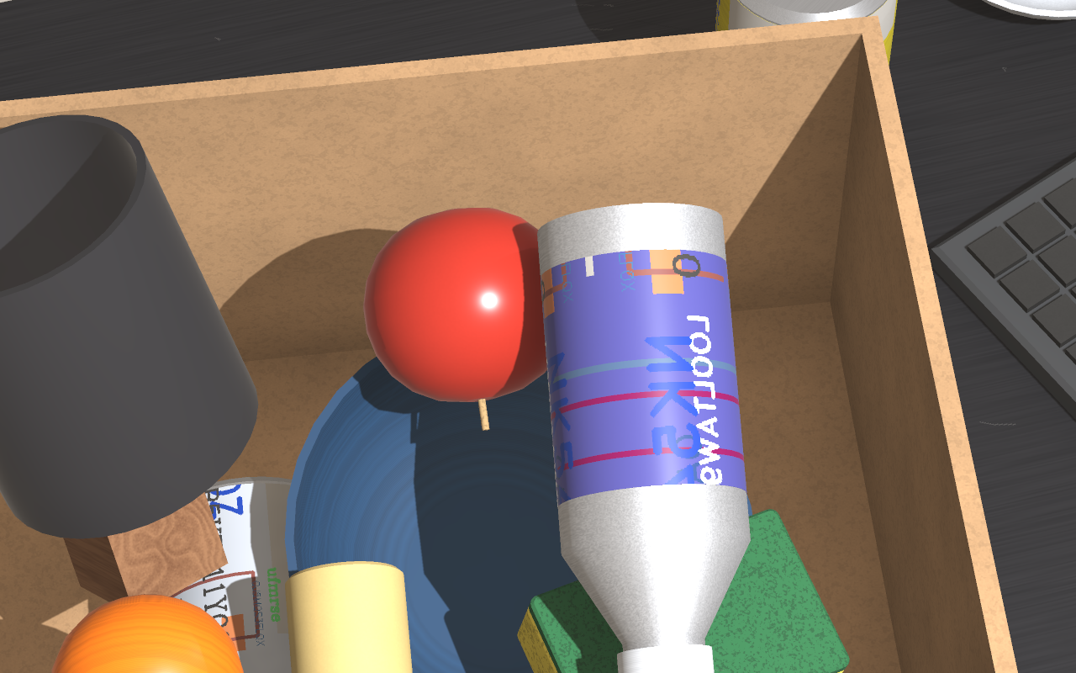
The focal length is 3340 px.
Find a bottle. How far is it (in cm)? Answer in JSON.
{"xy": [646, 422], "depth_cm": 103.5}
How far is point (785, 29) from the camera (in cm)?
112.8
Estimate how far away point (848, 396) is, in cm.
124.5
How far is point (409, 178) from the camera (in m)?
1.169
